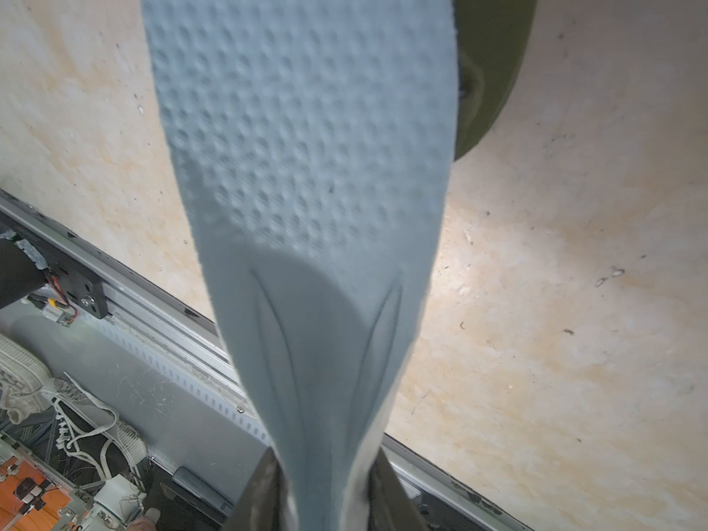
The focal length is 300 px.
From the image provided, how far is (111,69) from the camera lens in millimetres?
183

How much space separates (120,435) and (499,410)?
0.657m

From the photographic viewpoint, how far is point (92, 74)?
0.189 m

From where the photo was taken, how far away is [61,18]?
6.94 inches

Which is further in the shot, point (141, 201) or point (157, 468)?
point (157, 468)

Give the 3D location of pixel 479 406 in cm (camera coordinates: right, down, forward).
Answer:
(8.9, 9.6, 22.2)

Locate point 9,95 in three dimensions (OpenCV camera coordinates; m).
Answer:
(-0.281, -0.130, 0.223)

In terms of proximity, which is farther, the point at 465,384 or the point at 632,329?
the point at 465,384

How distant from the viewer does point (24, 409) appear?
22.98 inches

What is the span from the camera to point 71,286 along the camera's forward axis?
322mm

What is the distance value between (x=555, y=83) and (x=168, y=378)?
0.453 metres

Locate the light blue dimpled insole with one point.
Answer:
(304, 160)

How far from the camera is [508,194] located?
0.149 meters

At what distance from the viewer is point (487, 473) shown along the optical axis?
255 mm

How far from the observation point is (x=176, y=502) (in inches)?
21.68

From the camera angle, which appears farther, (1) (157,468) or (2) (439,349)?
(1) (157,468)

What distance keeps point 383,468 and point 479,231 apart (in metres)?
0.119

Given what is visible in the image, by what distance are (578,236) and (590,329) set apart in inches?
2.05
